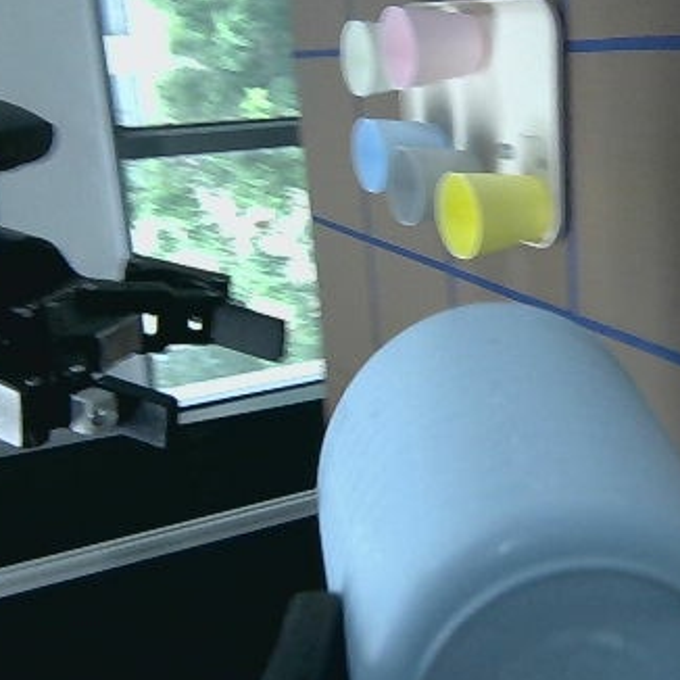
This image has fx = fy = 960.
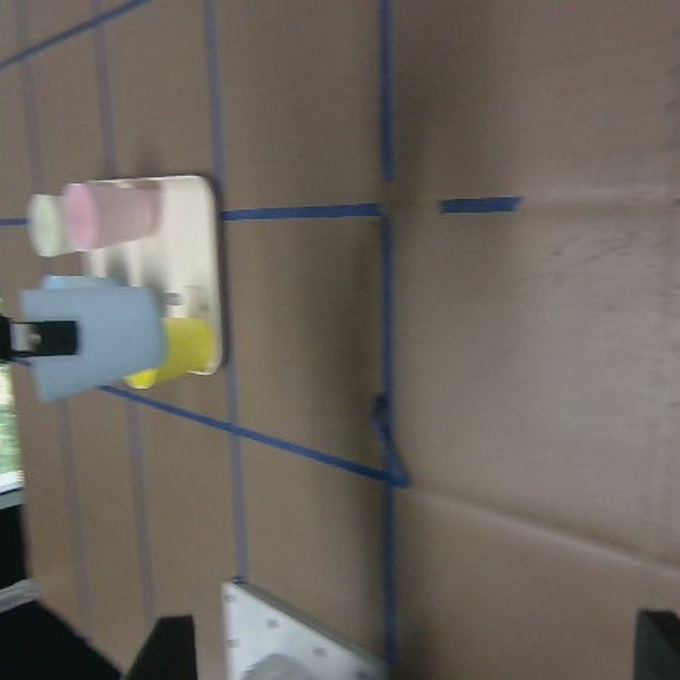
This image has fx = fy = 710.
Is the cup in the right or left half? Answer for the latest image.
left
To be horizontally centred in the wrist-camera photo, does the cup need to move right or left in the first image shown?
left
